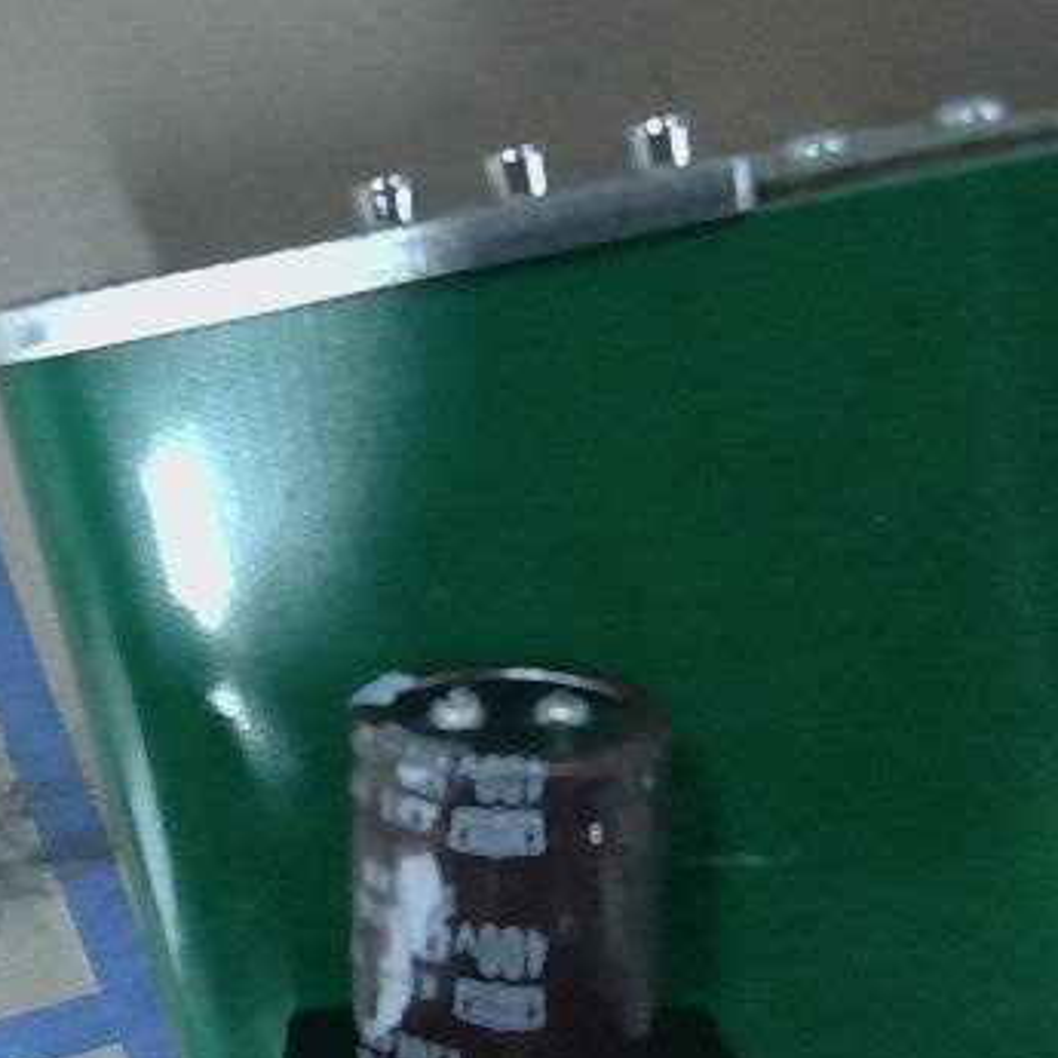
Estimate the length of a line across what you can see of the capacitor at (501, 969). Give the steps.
Actual span ≈ 2.9 cm
Edge pixels: (354, 969), (654, 969)
Apparent span = 654 - 354 = 300 px
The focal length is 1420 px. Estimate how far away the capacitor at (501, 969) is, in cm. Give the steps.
Depth = focal length · actual span / apparent span = 1420 · 2.9 / 300 = 13.7 cm
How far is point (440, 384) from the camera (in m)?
0.144
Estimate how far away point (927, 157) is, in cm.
14.1
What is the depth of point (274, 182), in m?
0.208
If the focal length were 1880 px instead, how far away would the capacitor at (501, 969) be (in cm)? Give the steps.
Depth = focal length · actual span / apparent span = 1880 · 2.9 / 300 = 18.2 cm
